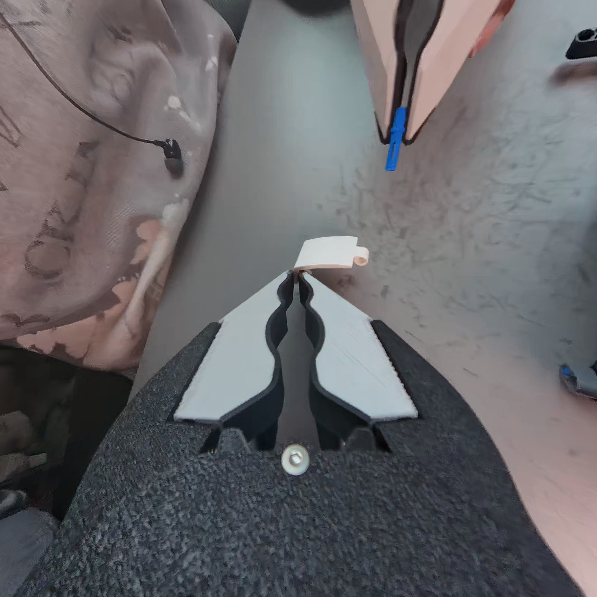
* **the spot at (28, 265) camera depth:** 14.9 cm
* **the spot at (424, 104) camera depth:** 10.5 cm
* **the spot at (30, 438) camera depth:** 101.1 cm
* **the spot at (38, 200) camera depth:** 14.4 cm
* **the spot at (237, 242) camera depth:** 19.3 cm
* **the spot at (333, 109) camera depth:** 17.6 cm
